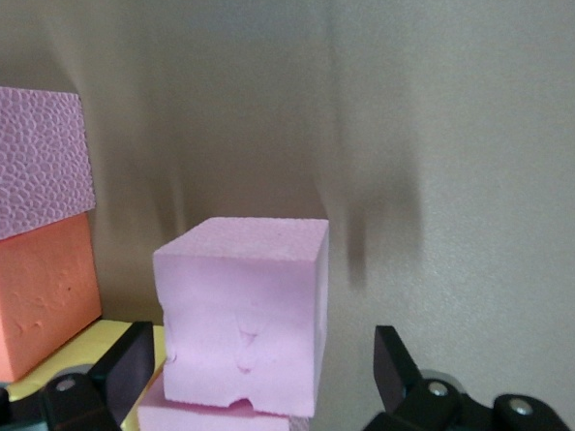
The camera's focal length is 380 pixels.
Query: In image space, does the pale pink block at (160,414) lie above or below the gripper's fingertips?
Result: In the camera image, the pale pink block at (160,414) is below the gripper's fingertips.
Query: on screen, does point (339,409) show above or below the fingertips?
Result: In the camera image, point (339,409) is below the fingertips.
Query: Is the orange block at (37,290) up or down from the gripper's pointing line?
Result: Move the gripper up.
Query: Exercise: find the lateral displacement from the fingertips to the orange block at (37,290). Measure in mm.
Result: That's 104 mm left.
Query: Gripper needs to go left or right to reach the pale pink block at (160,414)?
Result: The pale pink block at (160,414)? left.
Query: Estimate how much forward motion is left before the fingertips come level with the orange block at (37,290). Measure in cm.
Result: 0.7 cm along the approach axis.
